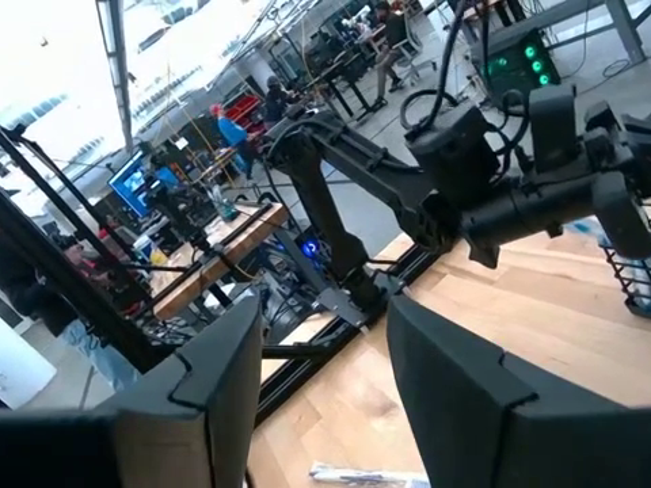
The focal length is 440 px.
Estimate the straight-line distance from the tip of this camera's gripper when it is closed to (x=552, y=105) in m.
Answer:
0.32

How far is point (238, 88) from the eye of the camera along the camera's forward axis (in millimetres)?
5571

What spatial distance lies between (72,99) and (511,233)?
5422 millimetres

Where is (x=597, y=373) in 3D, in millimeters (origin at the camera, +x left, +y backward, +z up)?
(-286, -489, -137)

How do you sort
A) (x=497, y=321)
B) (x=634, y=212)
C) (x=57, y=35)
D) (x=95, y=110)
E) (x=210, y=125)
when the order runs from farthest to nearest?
(x=210, y=125) > (x=95, y=110) > (x=57, y=35) > (x=497, y=321) > (x=634, y=212)

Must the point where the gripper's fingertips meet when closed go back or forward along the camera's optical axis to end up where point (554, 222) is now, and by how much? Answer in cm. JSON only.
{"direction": "forward", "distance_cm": 27.9}

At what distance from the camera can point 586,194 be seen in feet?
1.18

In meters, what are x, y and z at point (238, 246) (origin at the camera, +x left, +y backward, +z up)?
(0.405, -1.996, -0.009)

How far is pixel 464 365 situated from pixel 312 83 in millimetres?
6280

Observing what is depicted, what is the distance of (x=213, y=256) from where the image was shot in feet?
6.68

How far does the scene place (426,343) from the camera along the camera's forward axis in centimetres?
8.5

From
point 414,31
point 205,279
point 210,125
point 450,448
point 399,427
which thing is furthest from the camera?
point 414,31

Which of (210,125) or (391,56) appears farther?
(391,56)

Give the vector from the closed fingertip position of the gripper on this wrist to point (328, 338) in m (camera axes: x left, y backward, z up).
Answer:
(-0.003, -0.706, -0.155)

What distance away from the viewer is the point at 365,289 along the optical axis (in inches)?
32.34

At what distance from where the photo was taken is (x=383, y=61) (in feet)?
19.92

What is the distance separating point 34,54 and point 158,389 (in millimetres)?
5369

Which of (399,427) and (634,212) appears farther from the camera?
(399,427)

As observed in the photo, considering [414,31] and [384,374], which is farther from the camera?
[414,31]

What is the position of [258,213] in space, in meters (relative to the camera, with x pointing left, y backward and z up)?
(0.345, -2.216, 0.156)

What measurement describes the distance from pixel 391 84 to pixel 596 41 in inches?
120.39

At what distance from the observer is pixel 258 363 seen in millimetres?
96

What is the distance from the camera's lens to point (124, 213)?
138.55 inches

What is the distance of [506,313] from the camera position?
64.1 cm

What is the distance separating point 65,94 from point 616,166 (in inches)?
215.11

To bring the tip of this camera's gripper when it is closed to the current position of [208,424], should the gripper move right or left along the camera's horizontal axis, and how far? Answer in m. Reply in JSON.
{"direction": "left", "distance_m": 0.017}

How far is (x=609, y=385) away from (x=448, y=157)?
0.30 m
